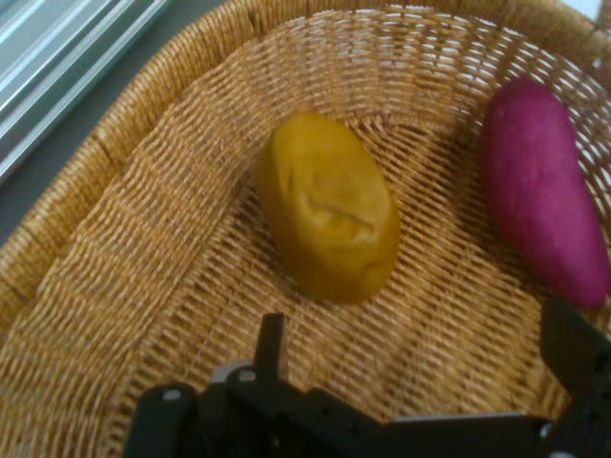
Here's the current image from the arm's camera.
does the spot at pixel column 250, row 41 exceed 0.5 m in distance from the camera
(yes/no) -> No
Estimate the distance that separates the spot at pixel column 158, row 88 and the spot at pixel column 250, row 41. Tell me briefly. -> Estimated: 0.06 m.
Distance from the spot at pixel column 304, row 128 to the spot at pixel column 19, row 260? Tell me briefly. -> Somewhere around 0.13 m.
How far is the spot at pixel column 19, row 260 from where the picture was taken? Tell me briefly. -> Maybe 0.23 m.
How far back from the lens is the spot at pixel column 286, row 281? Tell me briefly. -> It's roughly 0.29 m from the lens.
